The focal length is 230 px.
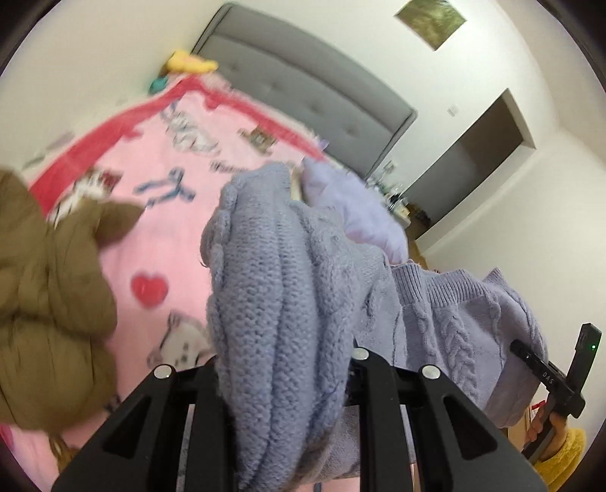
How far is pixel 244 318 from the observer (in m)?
0.063

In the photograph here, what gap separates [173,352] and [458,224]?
112.58 inches

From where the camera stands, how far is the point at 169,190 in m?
0.532

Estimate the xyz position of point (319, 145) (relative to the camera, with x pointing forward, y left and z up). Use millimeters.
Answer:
(1350, -127, 679)

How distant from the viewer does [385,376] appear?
0.067 meters

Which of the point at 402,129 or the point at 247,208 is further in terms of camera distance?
the point at 402,129

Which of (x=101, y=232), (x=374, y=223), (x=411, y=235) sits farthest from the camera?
(x=411, y=235)

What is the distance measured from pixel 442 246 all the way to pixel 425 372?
2.940 m

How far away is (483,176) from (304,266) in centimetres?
488.2

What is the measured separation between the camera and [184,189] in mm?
566

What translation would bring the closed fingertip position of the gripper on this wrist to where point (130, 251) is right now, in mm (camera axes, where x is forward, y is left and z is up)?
(255, 344, 38)

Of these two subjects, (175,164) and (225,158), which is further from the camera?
(225,158)

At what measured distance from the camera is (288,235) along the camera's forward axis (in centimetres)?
7.5

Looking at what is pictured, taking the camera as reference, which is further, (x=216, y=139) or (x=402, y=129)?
(x=402, y=129)

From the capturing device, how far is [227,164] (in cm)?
74.0

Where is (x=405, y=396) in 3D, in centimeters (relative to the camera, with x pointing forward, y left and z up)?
(6.5, -3.8, -5.1)

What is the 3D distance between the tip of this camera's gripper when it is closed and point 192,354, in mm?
325

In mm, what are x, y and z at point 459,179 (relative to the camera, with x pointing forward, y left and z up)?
(3377, -2950, 1361)

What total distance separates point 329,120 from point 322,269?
157.7 centimetres

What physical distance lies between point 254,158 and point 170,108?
0.465 metres

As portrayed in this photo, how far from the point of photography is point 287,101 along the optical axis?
4.160 feet

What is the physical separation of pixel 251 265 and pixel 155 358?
37.7 cm

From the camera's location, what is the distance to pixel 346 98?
1289mm

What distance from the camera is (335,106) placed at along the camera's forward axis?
131.3cm

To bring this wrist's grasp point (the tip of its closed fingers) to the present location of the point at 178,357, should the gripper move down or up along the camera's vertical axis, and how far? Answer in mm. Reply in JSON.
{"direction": "down", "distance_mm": 145}

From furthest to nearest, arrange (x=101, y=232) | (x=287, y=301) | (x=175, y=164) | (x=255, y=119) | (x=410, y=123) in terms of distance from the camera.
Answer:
1. (x=410, y=123)
2. (x=255, y=119)
3. (x=175, y=164)
4. (x=101, y=232)
5. (x=287, y=301)

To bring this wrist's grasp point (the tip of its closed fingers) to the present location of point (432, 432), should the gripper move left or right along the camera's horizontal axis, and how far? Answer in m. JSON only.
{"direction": "right", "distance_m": 0.039}
